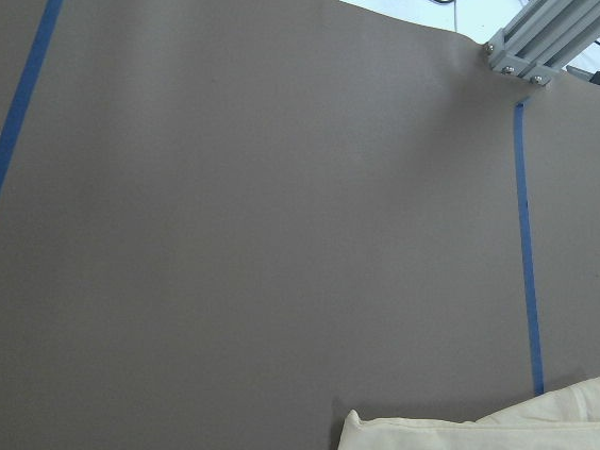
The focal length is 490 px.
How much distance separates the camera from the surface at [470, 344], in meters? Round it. 0.37 meters
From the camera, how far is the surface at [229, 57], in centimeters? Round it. 40 centimeters
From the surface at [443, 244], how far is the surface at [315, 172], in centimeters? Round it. 12 centimeters
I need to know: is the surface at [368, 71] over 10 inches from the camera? Yes
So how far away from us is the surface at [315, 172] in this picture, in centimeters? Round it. 38 centimeters
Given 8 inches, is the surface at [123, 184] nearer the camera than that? No
